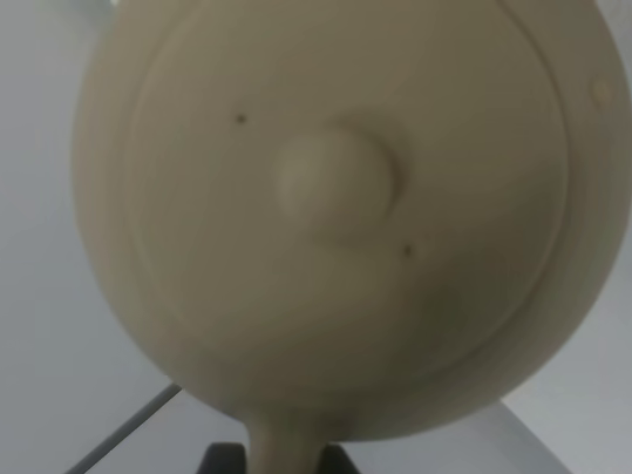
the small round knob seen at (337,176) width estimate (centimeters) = 1.5
